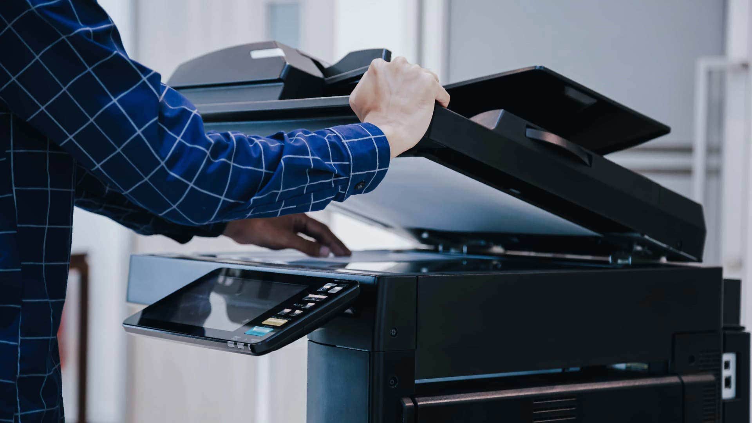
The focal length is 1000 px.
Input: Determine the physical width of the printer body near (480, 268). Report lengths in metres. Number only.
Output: 0.50
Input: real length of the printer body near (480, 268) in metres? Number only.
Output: 0.84
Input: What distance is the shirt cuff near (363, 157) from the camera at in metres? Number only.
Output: 1.23
